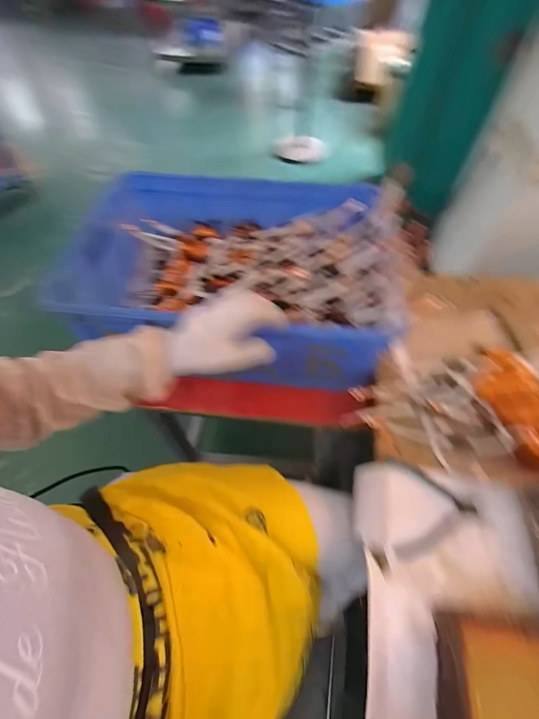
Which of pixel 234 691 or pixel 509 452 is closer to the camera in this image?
pixel 234 691

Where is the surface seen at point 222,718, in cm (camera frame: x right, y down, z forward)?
(-4.7, 35.8, 32.6)

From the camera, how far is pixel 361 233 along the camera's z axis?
0.672 meters

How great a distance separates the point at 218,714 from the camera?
1.066ft

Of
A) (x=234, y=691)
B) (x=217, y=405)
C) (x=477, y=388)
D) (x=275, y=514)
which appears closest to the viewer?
(x=234, y=691)

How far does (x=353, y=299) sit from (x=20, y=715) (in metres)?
0.569

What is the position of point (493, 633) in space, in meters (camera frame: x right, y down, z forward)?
(0.268, 0.329, 0.392)

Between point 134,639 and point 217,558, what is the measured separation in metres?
0.117

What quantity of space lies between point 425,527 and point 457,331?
0.396 m

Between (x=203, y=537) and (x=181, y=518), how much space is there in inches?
1.44

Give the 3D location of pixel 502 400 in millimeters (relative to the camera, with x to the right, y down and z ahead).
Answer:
(363, 65, 510)

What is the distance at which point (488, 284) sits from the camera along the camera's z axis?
2.325ft

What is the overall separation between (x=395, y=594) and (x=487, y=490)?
0.207 m

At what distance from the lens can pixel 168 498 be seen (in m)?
0.430

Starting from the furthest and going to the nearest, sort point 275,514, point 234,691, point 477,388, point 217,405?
point 217,405 > point 477,388 > point 275,514 > point 234,691

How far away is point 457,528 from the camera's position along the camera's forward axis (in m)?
0.457

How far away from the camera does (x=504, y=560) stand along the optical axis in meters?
0.434

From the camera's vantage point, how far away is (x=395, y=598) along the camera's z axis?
1.310 feet

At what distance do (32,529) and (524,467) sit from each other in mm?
604

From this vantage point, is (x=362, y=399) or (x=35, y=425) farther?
(x=362, y=399)

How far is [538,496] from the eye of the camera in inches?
18.44

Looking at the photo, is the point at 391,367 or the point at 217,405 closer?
the point at 391,367

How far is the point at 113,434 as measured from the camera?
0.743 meters
